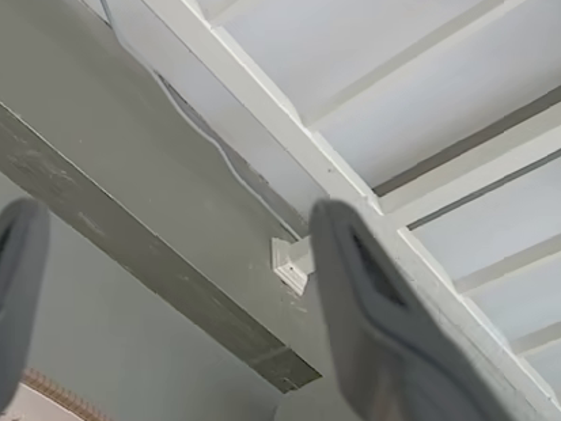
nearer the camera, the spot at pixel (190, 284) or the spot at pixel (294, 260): The spot at pixel (190, 284)
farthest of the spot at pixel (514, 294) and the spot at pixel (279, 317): The spot at pixel (514, 294)
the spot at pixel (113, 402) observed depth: 70.9 cm
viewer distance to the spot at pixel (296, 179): 115.5 cm
